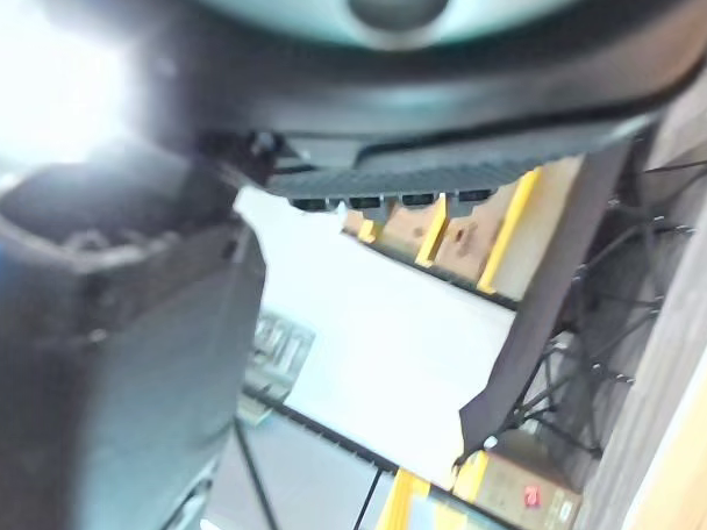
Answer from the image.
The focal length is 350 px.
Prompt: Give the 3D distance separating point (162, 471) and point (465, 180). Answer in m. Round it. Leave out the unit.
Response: 0.08

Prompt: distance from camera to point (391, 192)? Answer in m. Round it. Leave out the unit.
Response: 0.09

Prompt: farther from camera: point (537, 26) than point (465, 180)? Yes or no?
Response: no

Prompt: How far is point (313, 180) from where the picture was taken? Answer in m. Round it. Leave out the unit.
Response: 0.08

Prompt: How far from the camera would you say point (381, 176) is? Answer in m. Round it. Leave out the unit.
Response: 0.08

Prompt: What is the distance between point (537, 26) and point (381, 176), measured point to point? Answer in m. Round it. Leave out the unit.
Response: 0.04

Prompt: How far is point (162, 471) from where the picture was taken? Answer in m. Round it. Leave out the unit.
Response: 0.06

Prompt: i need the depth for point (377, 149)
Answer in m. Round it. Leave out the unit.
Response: 0.06

